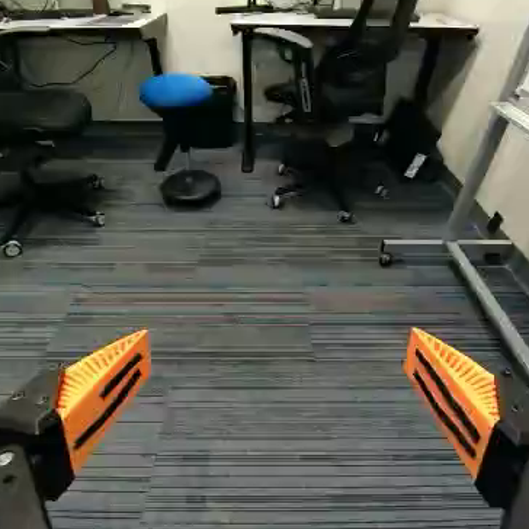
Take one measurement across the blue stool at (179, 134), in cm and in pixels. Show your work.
Actual span ~ 59.4 cm
Edge pixels: (176, 75), (184, 206)
Span in the image = sqrt((184 - 176)**2 + (206 - 75)**2) = 131 px
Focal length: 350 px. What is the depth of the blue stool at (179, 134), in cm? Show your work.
Depth = focal length * actual span / span in the image = 350 * 59.4 / 131 = 158.7 cm
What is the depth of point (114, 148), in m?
2.385
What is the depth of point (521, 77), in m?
1.032
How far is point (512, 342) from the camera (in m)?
1.093
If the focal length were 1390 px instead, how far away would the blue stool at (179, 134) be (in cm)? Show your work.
Depth = focal length * actual span / span in the image = 1390 * 59.4 / 131 = 630.3 cm
